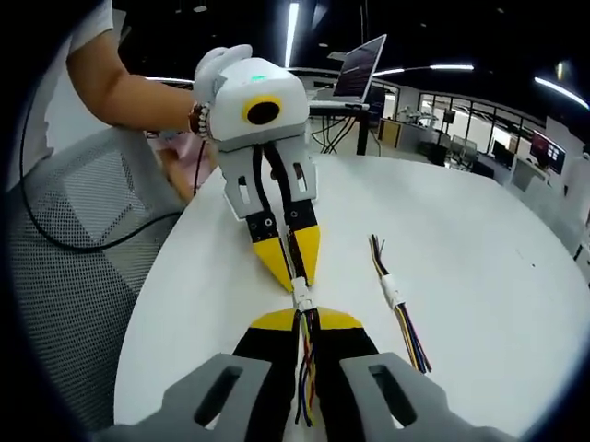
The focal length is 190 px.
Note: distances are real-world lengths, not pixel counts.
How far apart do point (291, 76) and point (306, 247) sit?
127 millimetres

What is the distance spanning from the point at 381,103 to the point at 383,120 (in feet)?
2.49

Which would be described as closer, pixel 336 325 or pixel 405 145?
pixel 336 325

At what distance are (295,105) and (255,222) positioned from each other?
0.307 feet

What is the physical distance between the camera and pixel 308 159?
164 mm

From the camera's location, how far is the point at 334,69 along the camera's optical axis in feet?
14.81

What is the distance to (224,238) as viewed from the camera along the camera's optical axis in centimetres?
21.6

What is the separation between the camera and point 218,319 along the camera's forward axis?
0.13 meters

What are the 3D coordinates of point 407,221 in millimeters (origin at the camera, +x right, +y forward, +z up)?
(155, 257, 4)

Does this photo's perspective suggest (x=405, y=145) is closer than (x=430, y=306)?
No

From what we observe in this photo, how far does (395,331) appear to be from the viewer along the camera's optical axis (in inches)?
4.98

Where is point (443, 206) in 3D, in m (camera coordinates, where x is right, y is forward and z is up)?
(0.276, 0.306, 0.034)

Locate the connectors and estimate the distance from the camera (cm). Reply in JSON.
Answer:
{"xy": [301, 296], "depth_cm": 13.9}

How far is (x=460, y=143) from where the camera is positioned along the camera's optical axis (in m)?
3.51

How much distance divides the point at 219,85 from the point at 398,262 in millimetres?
230

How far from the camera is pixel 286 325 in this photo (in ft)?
0.29

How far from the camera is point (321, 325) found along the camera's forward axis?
3.52 inches

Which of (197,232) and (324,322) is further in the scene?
(197,232)

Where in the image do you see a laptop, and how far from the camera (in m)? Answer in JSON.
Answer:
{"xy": [359, 69], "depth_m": 0.453}

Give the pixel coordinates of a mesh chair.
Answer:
(73, 229)
